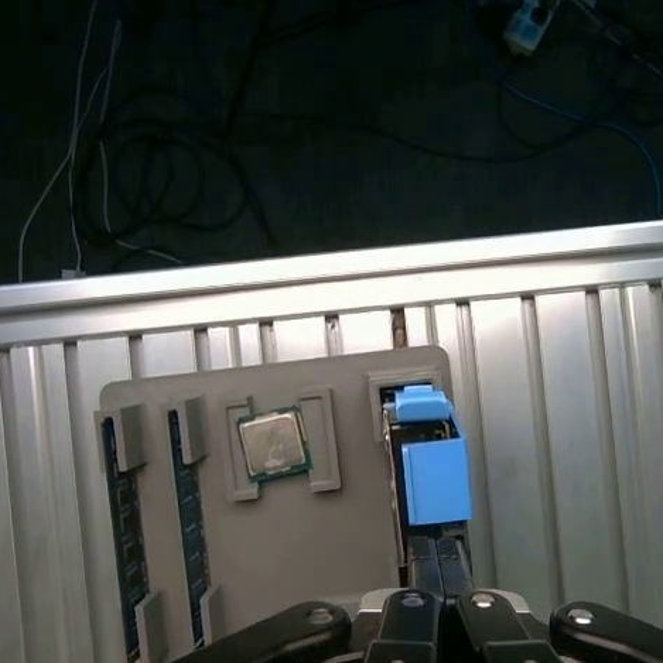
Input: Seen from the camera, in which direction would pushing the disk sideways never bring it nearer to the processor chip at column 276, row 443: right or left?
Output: right
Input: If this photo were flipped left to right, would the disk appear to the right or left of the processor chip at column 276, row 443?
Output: left
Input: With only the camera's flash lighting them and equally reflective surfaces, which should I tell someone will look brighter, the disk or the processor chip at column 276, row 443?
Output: the disk
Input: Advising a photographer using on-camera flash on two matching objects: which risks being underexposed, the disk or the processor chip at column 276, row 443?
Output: the processor chip
